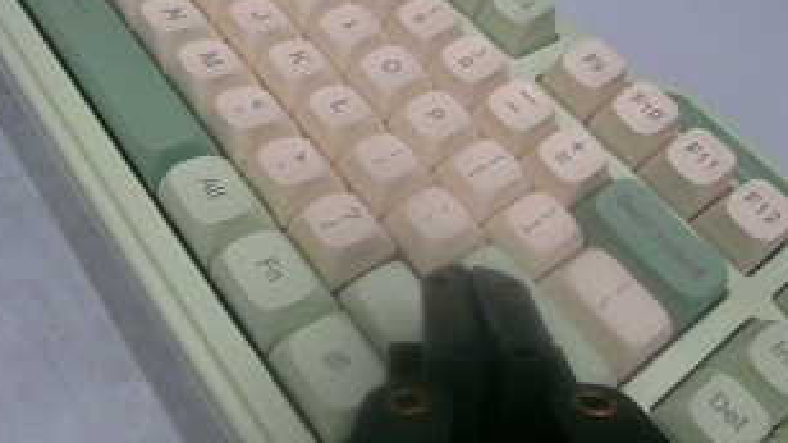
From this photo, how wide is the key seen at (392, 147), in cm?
1.7 cm
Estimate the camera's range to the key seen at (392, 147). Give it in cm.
13.0 cm
